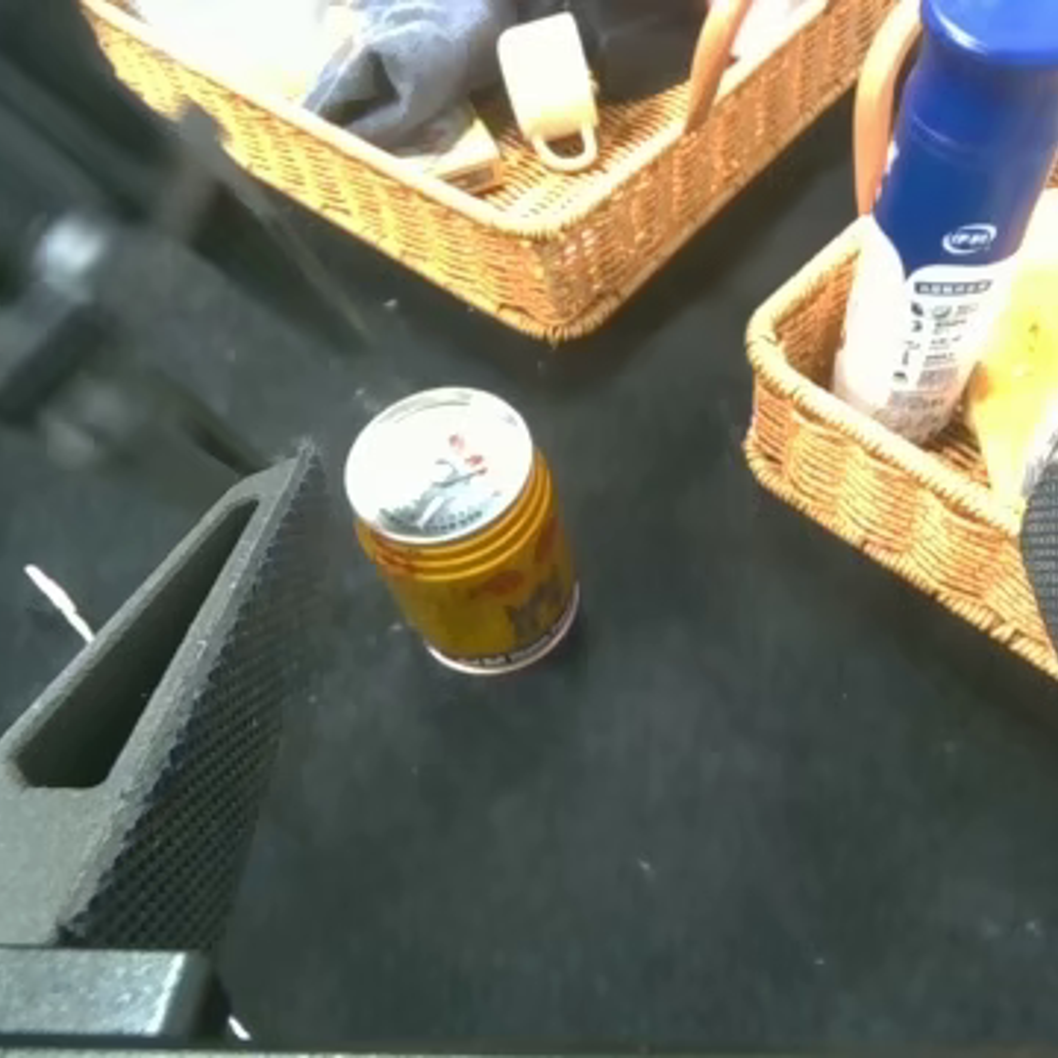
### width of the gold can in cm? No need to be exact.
6

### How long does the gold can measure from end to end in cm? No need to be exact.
11

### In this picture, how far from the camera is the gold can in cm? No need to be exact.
29

